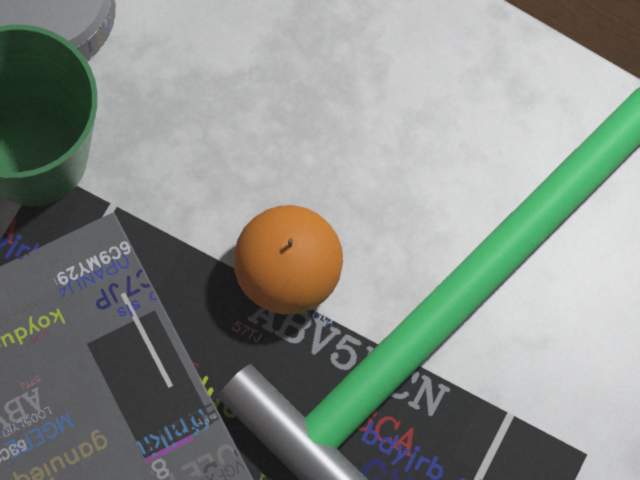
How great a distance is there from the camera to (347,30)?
1.001 meters

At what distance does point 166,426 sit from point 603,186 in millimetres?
298

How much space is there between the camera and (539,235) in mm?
946

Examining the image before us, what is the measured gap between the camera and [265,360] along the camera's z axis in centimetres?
93.9

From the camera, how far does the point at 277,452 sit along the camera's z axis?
2.970ft

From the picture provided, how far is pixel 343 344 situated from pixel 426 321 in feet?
0.173

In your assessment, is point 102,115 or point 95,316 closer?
point 95,316

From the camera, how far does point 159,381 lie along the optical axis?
0.907 m

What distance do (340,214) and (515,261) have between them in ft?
0.351

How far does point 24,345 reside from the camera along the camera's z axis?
90.9 cm

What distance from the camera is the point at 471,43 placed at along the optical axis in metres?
1.002

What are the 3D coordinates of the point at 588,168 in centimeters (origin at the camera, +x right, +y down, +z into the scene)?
(15.7, -4.2, 95.5)

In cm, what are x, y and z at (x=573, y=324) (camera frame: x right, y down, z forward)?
(14.8, 4.9, 95.4)

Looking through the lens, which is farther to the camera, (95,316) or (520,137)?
(520,137)

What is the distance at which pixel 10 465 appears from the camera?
35.03 inches

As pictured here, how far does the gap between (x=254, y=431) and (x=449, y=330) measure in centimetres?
12.5

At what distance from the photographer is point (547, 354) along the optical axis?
948mm

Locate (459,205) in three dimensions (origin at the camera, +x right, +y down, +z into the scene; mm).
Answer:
(83, -20, 972)

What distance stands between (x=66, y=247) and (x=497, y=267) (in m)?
0.246

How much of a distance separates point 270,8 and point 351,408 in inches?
10.16
